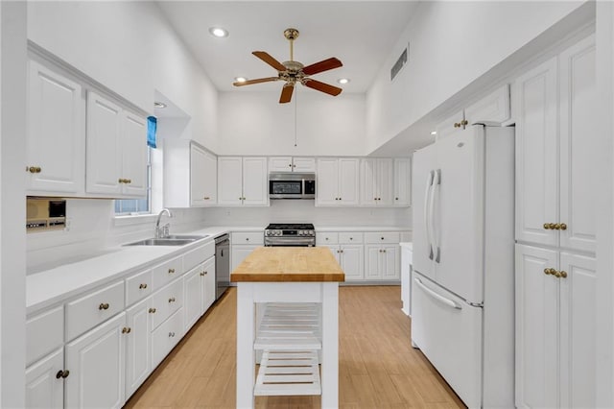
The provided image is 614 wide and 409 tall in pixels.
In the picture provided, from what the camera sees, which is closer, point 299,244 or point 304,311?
point 304,311

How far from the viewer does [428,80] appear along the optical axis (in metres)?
2.52

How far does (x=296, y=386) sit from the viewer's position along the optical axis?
1.79 m

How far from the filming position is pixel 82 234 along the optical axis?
2.19 m

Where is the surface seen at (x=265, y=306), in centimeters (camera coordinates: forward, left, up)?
(235, 33, -81)

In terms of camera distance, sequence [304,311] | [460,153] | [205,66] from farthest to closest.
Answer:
[205,66] > [304,311] > [460,153]

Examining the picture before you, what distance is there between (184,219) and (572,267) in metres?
4.03

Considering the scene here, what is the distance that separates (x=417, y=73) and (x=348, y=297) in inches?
115

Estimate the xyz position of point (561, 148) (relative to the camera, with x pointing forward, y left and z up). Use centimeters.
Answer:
(141, -121, 27)

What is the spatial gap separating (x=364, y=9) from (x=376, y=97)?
1523 mm

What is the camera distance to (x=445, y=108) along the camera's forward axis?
2396 mm

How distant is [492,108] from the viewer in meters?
1.88

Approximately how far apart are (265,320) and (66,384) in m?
1.12

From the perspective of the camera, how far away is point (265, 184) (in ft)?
16.2

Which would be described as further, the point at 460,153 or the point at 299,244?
the point at 299,244

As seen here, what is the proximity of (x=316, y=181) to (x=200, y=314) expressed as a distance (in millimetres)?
2670

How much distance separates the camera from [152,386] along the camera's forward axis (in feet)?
6.89

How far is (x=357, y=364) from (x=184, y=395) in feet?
4.28

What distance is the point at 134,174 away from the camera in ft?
7.89

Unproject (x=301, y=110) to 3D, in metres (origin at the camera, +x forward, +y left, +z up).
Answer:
(5.06, 0.09, 1.60)

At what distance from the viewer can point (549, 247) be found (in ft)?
4.87

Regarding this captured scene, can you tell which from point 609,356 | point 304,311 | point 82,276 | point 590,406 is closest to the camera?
point 609,356
